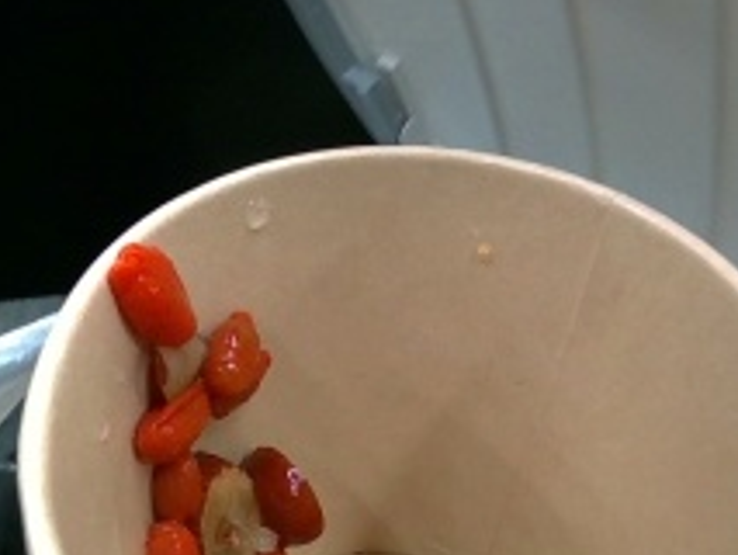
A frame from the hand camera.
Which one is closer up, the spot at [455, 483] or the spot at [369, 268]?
spot at [369, 268]
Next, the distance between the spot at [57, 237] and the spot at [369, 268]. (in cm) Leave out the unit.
108.5
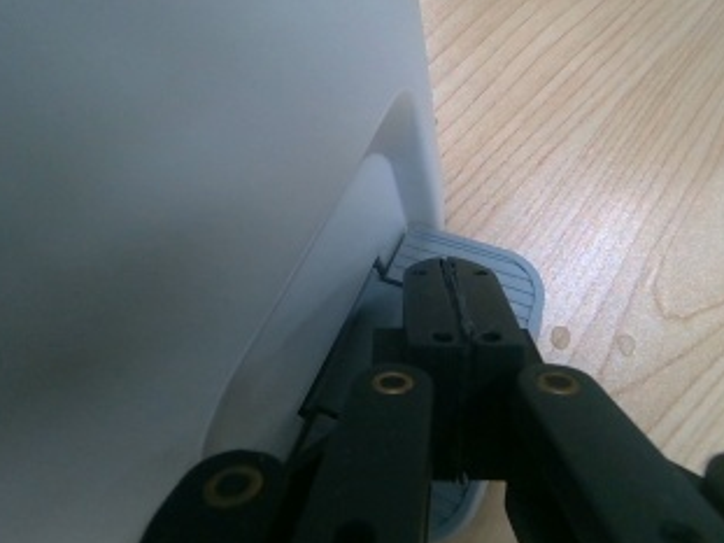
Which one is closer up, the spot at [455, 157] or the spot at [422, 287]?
spot at [422, 287]
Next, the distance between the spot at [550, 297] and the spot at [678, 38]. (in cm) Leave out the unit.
11.3
